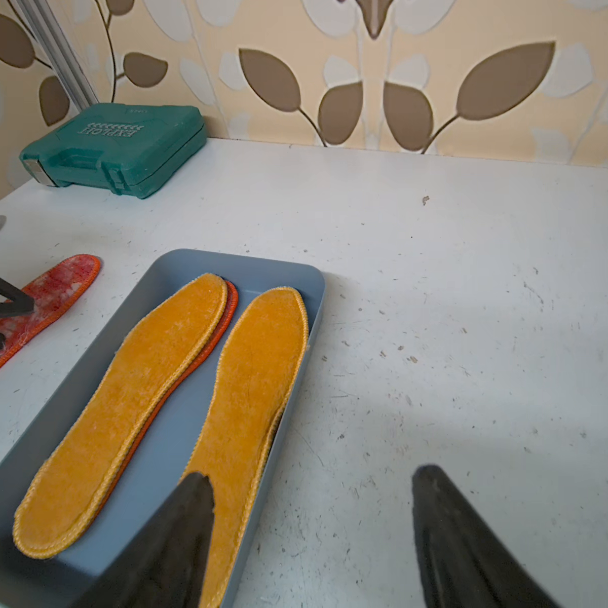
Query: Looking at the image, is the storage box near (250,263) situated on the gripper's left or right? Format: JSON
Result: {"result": "left"}
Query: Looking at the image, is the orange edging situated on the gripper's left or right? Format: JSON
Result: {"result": "left"}
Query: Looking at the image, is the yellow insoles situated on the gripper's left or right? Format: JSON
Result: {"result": "left"}
